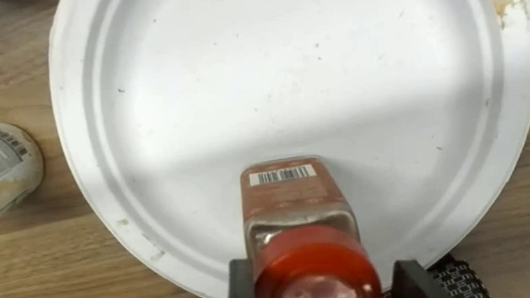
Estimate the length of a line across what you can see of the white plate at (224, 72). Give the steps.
Real size ≈ 21.6 cm
Edge pixels: (61, 138), (524, 138)
Apparent size = 524 - 61 = 463 px
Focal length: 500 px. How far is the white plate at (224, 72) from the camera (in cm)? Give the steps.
Depth = focal length * real size / apparent size = 500 * 21.6 / 463 = 23.3 cm
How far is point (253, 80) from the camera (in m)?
0.241
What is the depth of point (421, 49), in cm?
22.6
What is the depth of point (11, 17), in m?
0.241
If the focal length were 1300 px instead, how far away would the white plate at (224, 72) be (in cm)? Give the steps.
Depth = focal length * real size / apparent size = 1300 * 21.6 / 463 = 60.6 cm
